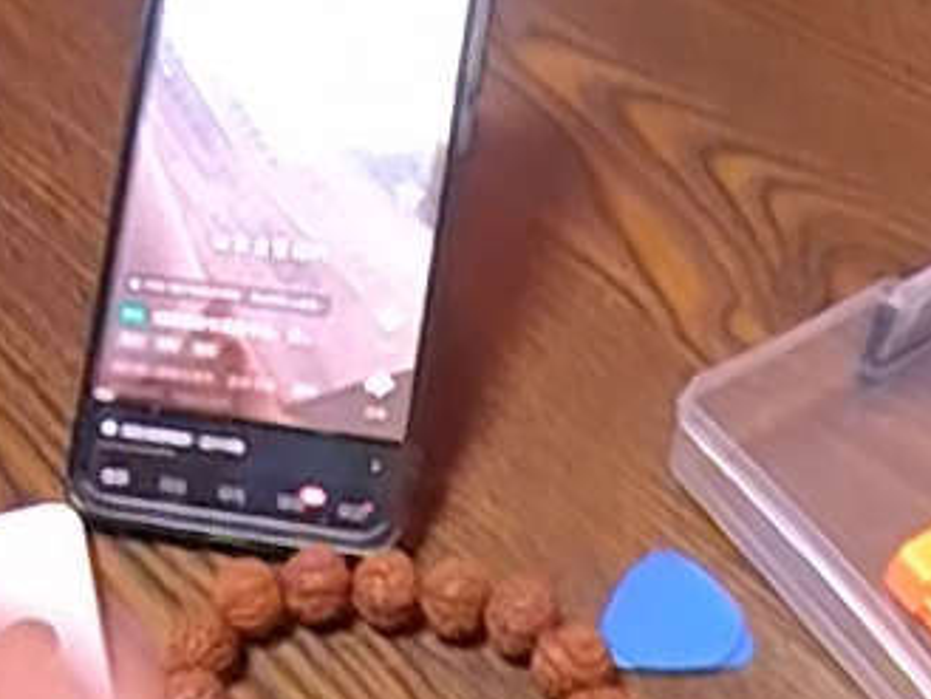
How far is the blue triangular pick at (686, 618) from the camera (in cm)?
33.1
